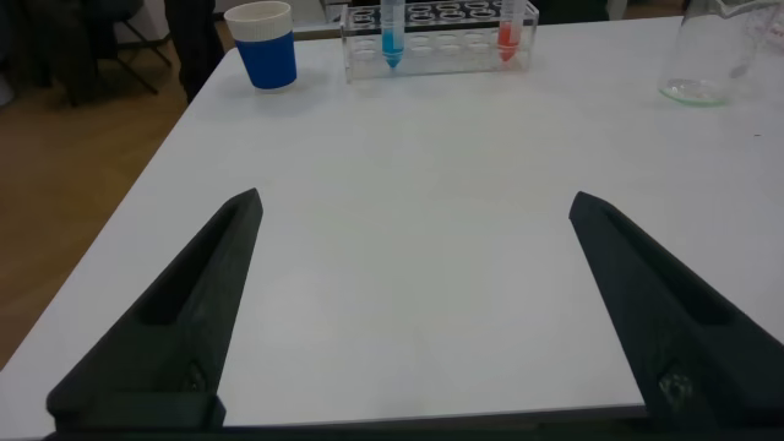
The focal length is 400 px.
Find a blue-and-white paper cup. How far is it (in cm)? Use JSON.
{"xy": [273, 60], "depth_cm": 47.4}
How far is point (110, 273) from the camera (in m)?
0.30
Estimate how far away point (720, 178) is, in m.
0.34
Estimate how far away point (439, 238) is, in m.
0.31
